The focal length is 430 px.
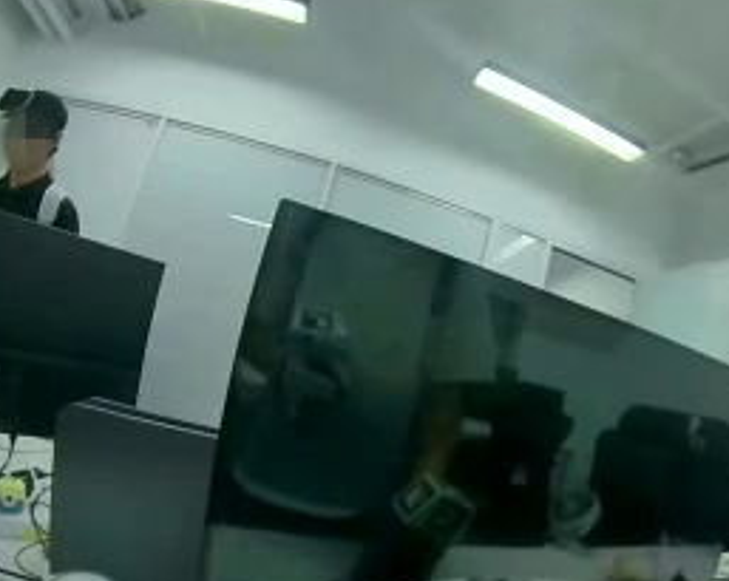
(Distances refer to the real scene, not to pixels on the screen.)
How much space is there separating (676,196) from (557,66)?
6.017ft

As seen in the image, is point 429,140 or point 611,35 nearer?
point 611,35

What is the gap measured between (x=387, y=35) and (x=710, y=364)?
11.598ft

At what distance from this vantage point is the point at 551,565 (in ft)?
1.11

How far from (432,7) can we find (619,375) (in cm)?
323.8

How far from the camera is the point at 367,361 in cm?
33.9

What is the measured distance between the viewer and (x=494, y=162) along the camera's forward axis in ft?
10.71

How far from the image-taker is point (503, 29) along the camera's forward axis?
2.80 meters

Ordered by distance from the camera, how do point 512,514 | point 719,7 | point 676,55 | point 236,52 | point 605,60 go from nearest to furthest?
1. point 512,514
2. point 719,7
3. point 676,55
4. point 605,60
5. point 236,52

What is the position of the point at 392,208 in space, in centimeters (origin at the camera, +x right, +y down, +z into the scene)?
(19.2, -59.4, 313.4)

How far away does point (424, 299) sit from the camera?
351 millimetres

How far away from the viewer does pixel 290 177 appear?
10.003ft

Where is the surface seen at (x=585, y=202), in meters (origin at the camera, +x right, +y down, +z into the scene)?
(1.821, -0.810, 3.324)

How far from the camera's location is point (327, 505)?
0.32 metres

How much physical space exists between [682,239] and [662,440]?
384.2cm

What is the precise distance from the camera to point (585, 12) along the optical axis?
238.2 cm

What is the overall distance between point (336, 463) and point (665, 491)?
372 mm

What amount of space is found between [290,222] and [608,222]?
370.5 centimetres

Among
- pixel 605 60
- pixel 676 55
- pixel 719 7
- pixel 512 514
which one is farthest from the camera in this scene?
pixel 605 60

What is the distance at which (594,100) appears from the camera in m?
3.06

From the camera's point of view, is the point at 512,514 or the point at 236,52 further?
the point at 236,52

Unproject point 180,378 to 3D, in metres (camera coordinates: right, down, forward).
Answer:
(-1.206, 0.531, 2.767)
